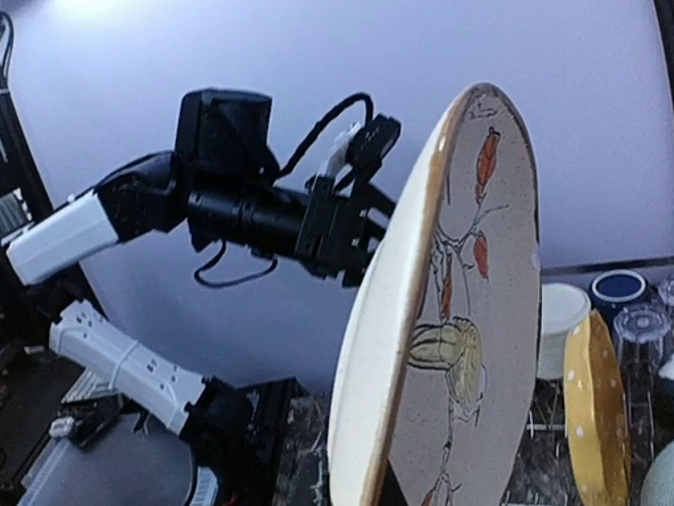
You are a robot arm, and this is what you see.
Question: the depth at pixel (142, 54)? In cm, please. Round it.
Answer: 55cm

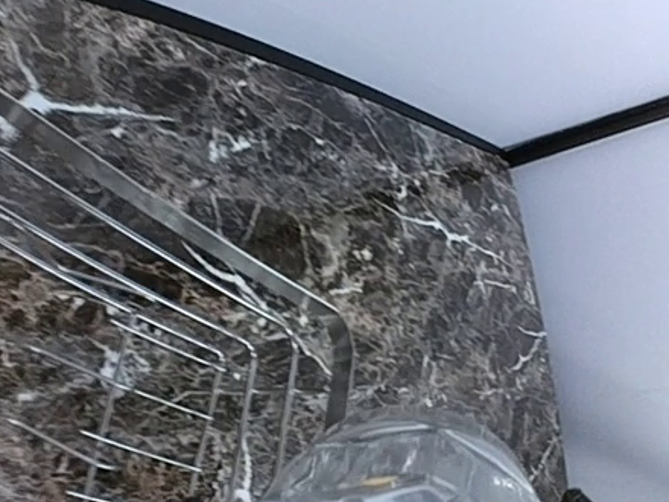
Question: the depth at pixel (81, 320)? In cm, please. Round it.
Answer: 26cm

